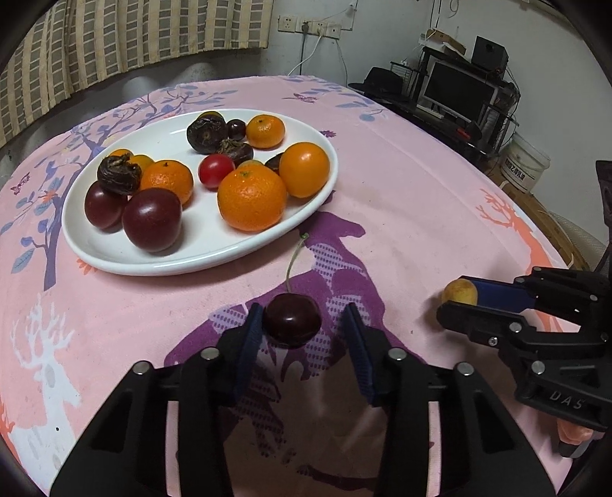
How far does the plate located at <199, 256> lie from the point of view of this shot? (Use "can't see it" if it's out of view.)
Roughly 106 millimeters
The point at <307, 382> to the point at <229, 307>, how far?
Roughly 60 millimeters
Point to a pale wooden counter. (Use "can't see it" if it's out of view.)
can't see it
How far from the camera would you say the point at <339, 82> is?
Roughly 1036 millimeters
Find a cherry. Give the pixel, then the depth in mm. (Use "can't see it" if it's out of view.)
<293, 319>, 108 millimeters
